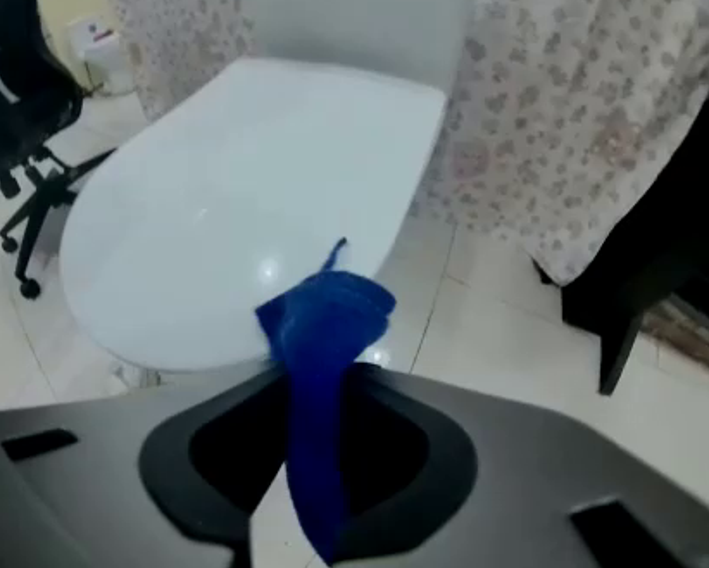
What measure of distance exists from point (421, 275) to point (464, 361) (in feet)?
0.812

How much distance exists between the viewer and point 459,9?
210 millimetres

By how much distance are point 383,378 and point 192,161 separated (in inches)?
11.25

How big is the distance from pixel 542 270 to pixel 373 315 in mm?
840

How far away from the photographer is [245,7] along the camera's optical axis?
41.7 cm

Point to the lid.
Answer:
(250,201)

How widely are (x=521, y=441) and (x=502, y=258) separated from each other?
2.695ft

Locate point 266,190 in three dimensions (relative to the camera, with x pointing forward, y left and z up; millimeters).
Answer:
(219, 80, 85)

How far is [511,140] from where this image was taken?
518 millimetres

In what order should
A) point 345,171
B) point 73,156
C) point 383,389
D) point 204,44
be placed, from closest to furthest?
1. point 383,389
2. point 345,171
3. point 204,44
4. point 73,156

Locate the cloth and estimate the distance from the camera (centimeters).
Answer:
(321,349), 9.3 centimeters

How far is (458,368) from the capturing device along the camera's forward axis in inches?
25.10

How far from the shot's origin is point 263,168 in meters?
0.230

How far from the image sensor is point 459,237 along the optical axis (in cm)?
78.1

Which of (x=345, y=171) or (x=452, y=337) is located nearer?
(x=345, y=171)

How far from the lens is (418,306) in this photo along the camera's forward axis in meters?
0.691

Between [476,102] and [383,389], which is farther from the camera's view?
[476,102]

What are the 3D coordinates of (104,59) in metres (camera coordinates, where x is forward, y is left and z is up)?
(0.886, 1.740, 1.517)

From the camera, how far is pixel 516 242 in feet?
2.522
